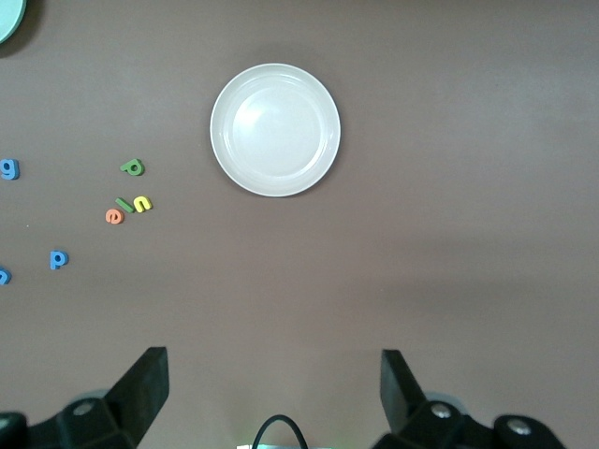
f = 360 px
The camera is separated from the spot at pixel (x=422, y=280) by 62 centimetres.
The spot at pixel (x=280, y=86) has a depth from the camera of 56 centimetres.
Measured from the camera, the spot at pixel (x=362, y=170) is 59 centimetres away.
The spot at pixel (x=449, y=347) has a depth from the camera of 65 centimetres.
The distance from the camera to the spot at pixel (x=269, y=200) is 60 centimetres.
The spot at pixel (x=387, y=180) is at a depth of 59 centimetres.
